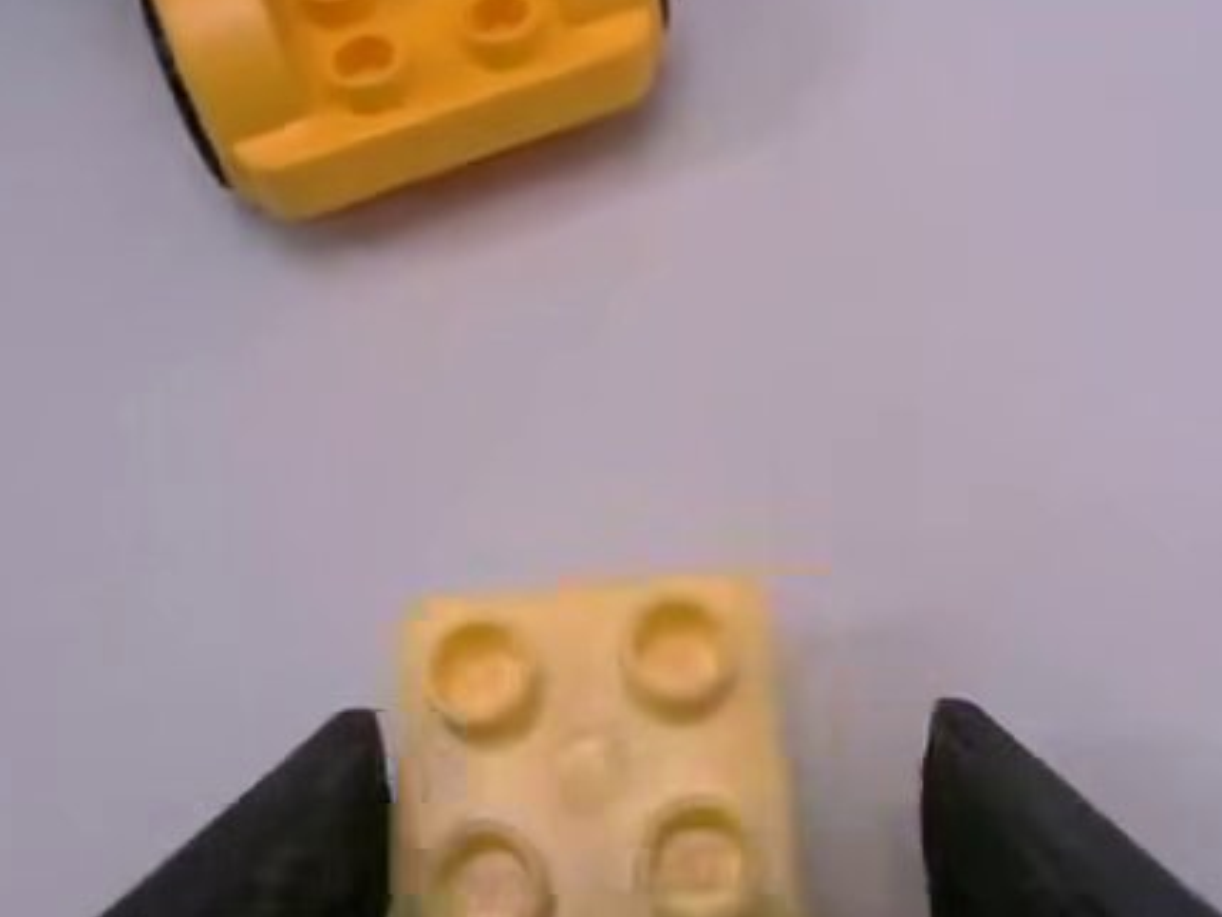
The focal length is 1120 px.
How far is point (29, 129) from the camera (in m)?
0.16
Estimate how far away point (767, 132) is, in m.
0.15
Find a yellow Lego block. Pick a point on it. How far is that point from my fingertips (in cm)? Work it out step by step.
Where the fingertips would meet: pixel (661, 770), depth ≈ 9.5 cm
Yellow Lego block: pixel (596, 832), depth ≈ 8.5 cm
Ahead = object depth − fingertip depth = 8.5 − 9.5 = -1.0 cm
Right of the fingertips ≈ -0.5 cm
Down from the fingertips ≈ 0.1 cm
Straight-line distance = √(ahead² + right² + down²) = √((-1.0)² + (-0.5)² + 0.1²) = 1.1 cm
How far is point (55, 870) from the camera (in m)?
0.11
